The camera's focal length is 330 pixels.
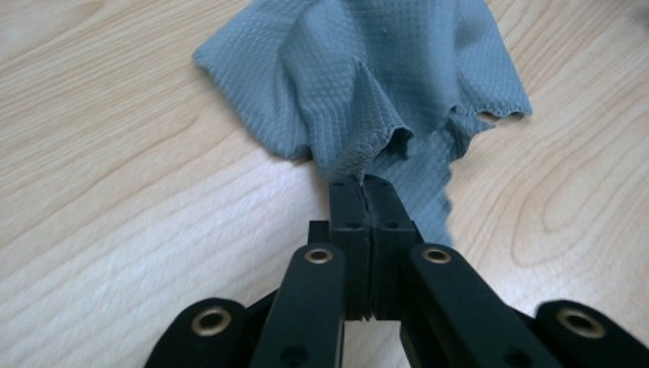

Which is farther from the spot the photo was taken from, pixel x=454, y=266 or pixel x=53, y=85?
Pixel x=53, y=85
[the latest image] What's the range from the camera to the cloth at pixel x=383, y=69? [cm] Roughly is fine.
14 cm
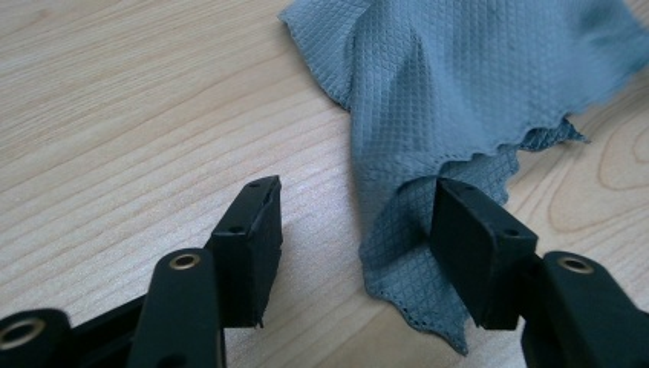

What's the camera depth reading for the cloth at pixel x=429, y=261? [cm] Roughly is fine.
9 cm
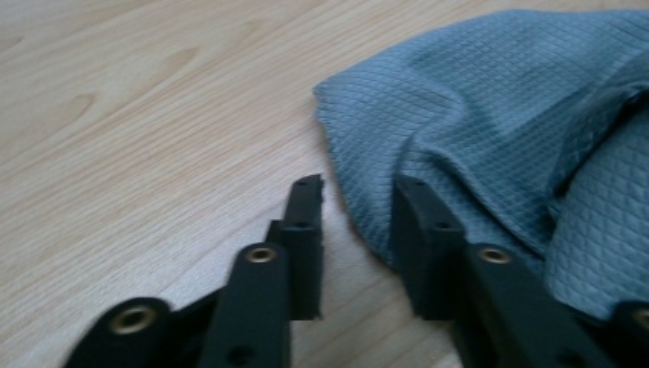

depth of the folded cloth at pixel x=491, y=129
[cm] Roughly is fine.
11 cm
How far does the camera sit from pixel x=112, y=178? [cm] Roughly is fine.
13 cm
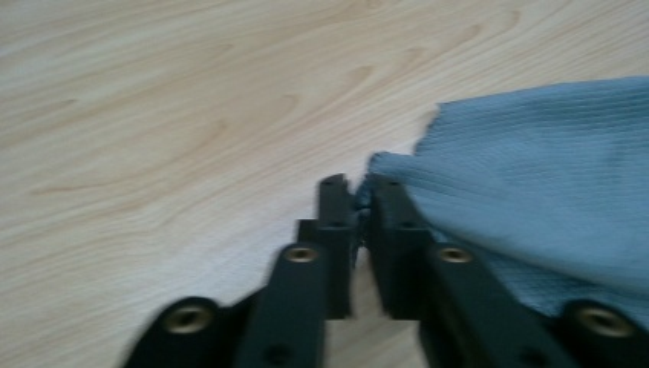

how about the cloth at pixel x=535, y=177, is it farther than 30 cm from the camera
No
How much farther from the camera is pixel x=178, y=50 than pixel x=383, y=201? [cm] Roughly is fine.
12 cm
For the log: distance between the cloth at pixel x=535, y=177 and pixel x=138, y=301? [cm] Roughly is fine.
18 cm
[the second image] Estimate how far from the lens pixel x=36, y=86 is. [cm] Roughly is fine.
14 cm
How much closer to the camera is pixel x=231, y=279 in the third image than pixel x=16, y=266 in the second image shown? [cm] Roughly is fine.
4 cm
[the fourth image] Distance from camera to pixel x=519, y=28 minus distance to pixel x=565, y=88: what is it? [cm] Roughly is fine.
5 cm
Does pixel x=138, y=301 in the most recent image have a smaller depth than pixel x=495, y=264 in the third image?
No
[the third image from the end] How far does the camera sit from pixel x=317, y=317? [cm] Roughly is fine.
10 cm
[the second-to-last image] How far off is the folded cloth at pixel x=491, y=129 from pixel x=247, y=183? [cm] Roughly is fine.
9 cm
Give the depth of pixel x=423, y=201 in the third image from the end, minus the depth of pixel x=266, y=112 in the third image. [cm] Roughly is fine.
-4 cm
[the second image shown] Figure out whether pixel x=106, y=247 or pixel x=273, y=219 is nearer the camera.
Pixel x=273, y=219
